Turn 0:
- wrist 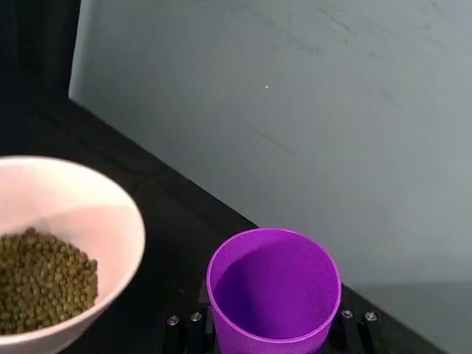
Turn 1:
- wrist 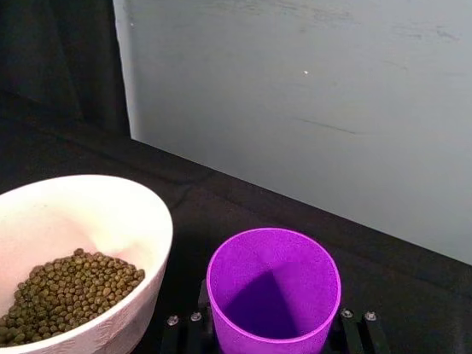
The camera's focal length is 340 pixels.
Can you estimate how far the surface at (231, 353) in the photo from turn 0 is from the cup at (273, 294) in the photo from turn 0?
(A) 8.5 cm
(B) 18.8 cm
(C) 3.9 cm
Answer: C
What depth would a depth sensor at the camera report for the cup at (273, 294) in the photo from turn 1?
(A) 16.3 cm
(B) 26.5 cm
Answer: A
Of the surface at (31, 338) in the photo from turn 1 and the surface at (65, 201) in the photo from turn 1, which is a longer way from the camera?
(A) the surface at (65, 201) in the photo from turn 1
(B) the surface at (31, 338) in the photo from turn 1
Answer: A
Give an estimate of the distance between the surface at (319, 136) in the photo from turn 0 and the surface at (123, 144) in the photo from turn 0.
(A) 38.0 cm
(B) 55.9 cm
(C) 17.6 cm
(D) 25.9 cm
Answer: A
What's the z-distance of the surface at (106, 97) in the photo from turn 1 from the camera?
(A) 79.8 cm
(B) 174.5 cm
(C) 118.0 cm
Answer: A
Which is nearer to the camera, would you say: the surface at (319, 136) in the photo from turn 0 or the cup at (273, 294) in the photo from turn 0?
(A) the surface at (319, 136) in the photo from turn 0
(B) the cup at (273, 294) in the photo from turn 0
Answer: B
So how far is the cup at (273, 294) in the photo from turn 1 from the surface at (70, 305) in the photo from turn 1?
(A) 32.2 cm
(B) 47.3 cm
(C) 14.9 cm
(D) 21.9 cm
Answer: C
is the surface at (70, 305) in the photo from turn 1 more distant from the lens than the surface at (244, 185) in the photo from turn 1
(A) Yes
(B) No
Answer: B
